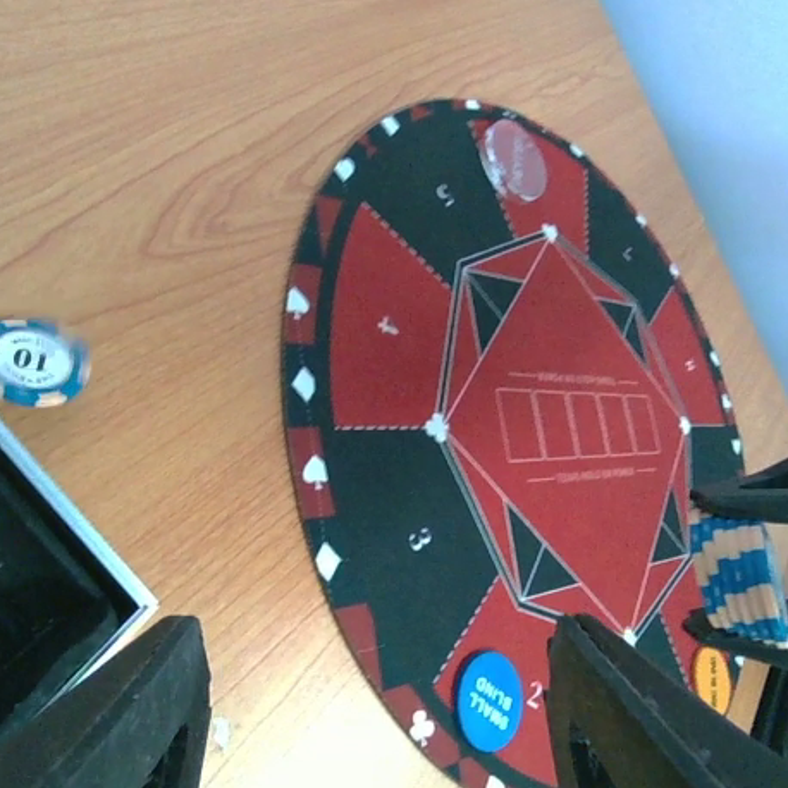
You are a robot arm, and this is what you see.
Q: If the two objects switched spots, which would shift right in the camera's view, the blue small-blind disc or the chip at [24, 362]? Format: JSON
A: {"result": "the chip"}
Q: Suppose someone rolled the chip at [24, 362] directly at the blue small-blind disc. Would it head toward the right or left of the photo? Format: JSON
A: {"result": "right"}
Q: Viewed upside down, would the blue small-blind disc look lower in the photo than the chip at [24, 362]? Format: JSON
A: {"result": "no"}
